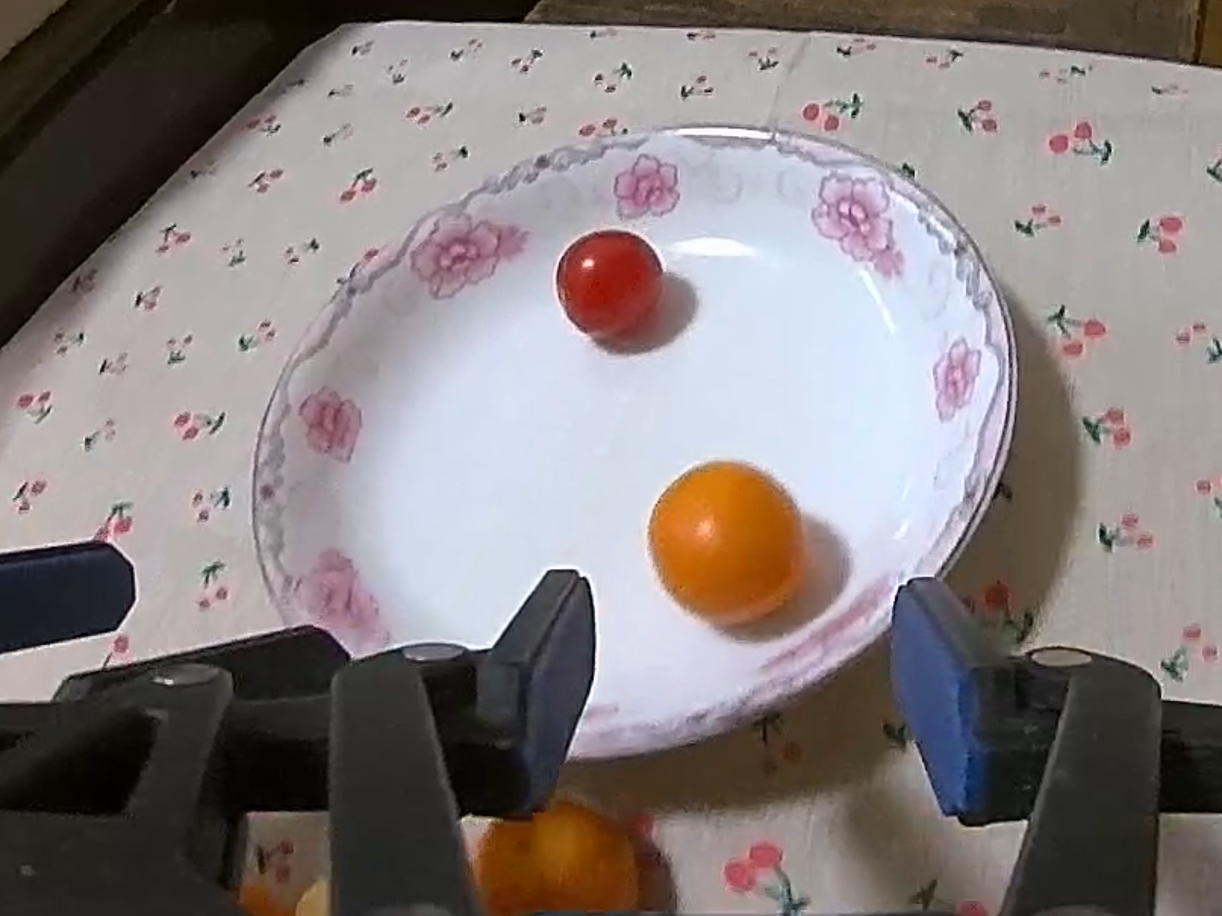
Q1. Estimate the small red tomato's real width, not how big it looks in the image. [cm] Round it. Number only.
A1. 3

Q2. Depth to the small red tomato, please. [cm] Round it. Number only.
A2. 29

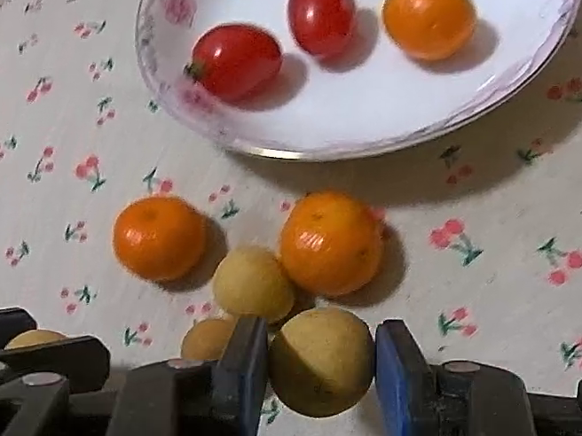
Q3. Estimate the tomato located at column 233, row 58's real width, not how big it looks in the image. [cm] Round it. Number only.
A3. 3

Q4. Depth to the orange fruit located at column 333, row 243, please. [cm] Round it. Number only.
A4. 21

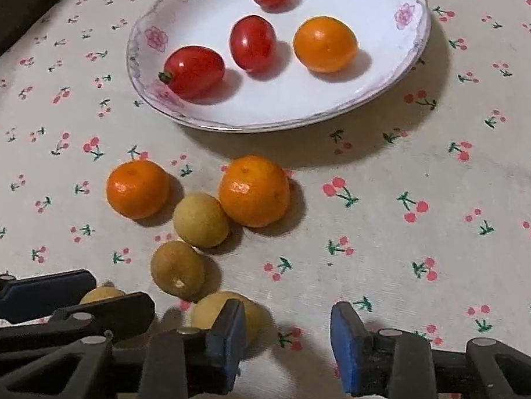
Q5. Depth to the orange fruit located at column 254, row 196, please. [cm] Round it. Number only.
A5. 20

